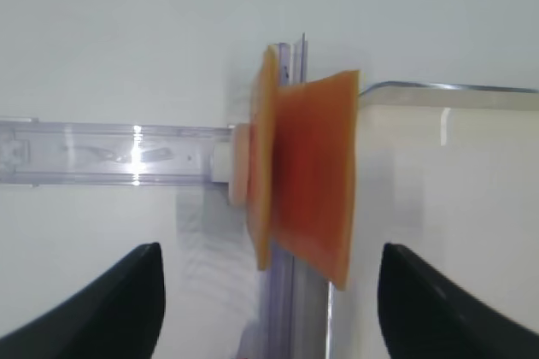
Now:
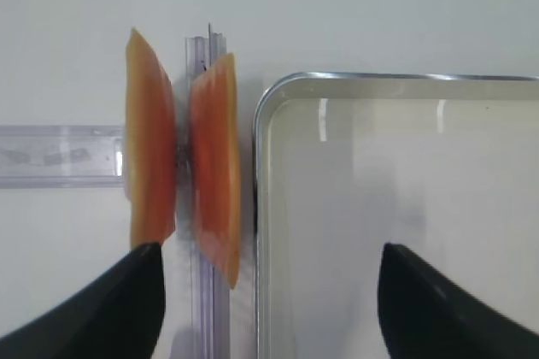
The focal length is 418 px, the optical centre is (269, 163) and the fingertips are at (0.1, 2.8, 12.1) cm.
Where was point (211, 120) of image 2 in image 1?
[320, 129]
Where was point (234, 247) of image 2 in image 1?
[345, 251]
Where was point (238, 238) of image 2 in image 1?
[349, 243]
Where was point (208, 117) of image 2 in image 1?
[314, 126]
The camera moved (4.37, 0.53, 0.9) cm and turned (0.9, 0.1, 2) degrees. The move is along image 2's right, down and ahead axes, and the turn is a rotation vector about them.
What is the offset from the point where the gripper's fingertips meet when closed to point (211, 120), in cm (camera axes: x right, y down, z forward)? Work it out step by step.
Same point in image 1: (320, 129)
Lens distortion: small
Corrected for the turn = (320, 129) rotated by (-0.9, -0.1, -2) degrees = (318, 134)
Shift in x = 318 − 211 = 107 px
Pixels from centre = 318 − 269 = 49 px
Depth = (focal length × move right − pixels from centre × move ahead) ÷ shift = (418 × 4.37 − 49 × 0.9) ÷ 107 = (1826.66 − 44.1) ÷ 107 = 1782.56 ÷ 107 = 16.7 cm
Right of the camera = (x − centre x) × depth ÷ focal length = (211 − 269) × 16.7 ÷ 418 = -2.3 cm
Down from the camera = (y − centre y) × depth ÷ focal length = (120 − 163) × 16.7 ÷ 418 = -1.7 cm
From the fingertips = (right, down, depth) − fingertips = (-2.3, -1.7, 16.7) − (0.1, 2.8, 12.1) = (-2.4, -4.5, 4.6) cm
Would the fingertips close on that exact spot? no
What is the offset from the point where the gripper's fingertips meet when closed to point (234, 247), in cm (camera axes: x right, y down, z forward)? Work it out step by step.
Same point in image 1: (345, 251)
Lens distortion: small
Corrected for the turn = (345, 251) rotated by (-0.9, -0.1, -2) degrees = (348, 255)
Shift in x = 348 − 234 = 114 px
Pixels from centre = 348 − 269 = 79 px
Depth = (focal length × move right − pixels from centre × move ahead) ÷ shift = (418 × 4.37 − 79 × 0.9) ÷ 114 = (1826.66 − 71.1) ÷ 114 = 1755.56 ÷ 114 = 15.4 cm
Right of the camera = (x − centre x) × depth ÷ focal length = (234 − 269) × 15.4 ÷ 418 = -1.3 cm
Down from the camera = (y − centre y) × depth ÷ focal length = (247 − 163) × 15.4 ÷ 418 = 3.1 cm
From the fingertips = (right, down, depth) − fingertips = (-1.3, 3.1, 15.4) − (0.1, 2.8, 12.1) = (-1.4, 0.3, 3.3) cm
Would the fingertips close on that exact spot? no
